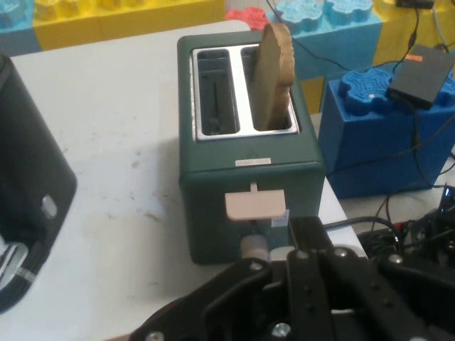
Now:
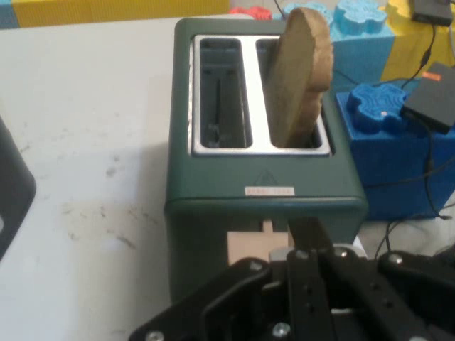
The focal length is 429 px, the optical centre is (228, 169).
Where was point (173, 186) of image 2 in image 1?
[184, 164]
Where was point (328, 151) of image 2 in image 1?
[297, 130]
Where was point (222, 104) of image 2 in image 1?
[219, 101]
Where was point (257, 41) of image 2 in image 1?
[242, 49]
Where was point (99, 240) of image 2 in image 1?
[131, 217]
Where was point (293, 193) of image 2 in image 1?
[270, 162]
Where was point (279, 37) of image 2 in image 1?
[258, 44]
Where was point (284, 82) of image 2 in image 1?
[263, 81]
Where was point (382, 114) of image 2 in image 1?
[369, 96]
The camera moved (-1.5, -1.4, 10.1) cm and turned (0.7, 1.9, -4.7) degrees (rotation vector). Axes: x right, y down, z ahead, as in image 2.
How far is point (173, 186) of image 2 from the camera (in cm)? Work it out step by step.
Match in image 1: (184, 164)
Lens distortion: small
Corrected for the turn = (184, 164) rotated by (-0.7, -1.9, 4.7) degrees = (170, 165)
Parallax in y = 165 - 186 = -21 px
Pixels from centre = 165 - 169 = -4 px
Depth = (focal length × move down - pixels from centre × move ahead) / parallax = (429 × (-1.4) - (-4) × 10.1) / (-21) = (-600.6 - (-40.4)) / (-21) = -560.2 / (-21) = 26.7 cm
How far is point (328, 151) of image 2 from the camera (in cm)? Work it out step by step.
Match in image 1: (297, 130)
Lens distortion: small
Corrected for the turn = (297, 130) rotated by (-0.7, -1.9, 4.7) degrees = (285, 141)
Parallax in x = 285 - 328 = -43 px
Pixels from centre = 285 - 228 = 57 px
Depth = (focal length × move right - pixels from centre × move ahead) / parallax = (429 × (-1.5) - 57 × 10.1) / (-43) = (-643.5 - 575.7) / (-43) = -1219.2 / (-43) = 28.4 cm
